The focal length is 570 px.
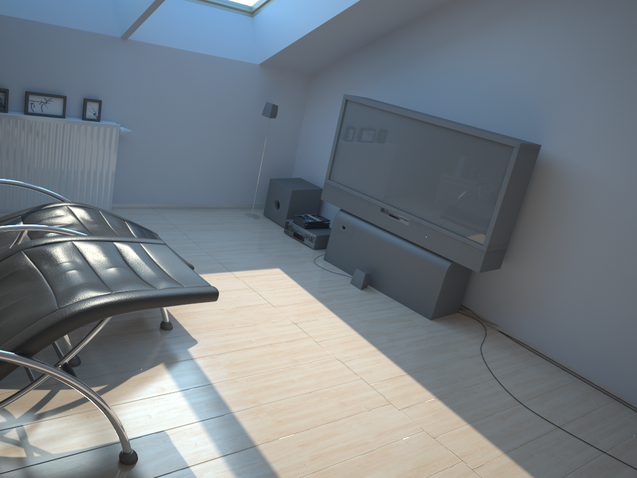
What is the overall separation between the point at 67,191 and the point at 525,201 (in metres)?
3.72

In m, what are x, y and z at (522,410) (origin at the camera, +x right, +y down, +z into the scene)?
(1.21, 1.02, 3.37)

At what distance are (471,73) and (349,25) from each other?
3.82 feet

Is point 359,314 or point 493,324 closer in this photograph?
point 359,314

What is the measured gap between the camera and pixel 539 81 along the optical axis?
13.5 feet

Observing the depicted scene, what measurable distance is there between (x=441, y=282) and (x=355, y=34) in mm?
2428

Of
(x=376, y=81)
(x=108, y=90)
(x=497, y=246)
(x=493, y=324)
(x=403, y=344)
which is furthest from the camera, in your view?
(x=376, y=81)

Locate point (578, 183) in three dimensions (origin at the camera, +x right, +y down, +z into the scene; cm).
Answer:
(179, -38, 392)

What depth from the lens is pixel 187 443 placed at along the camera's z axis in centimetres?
249

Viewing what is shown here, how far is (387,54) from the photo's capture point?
5.24m

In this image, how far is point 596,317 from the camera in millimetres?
3856

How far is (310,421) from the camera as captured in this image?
2830 millimetres

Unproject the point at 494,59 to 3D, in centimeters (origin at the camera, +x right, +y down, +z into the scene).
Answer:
(136, -138, 439)

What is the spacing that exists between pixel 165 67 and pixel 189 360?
119 inches

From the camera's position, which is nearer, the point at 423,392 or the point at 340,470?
the point at 340,470

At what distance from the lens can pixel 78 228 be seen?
3.21m

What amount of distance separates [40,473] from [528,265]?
3405 mm

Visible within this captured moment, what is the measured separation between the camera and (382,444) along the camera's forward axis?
9.13ft

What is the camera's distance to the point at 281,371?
10.5 feet

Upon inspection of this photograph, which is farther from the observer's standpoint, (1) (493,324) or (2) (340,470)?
(1) (493,324)

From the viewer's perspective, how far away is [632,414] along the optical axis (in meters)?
3.62

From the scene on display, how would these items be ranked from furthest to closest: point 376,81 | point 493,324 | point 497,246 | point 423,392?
point 376,81, point 493,324, point 497,246, point 423,392

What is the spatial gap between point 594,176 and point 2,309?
11.7 feet
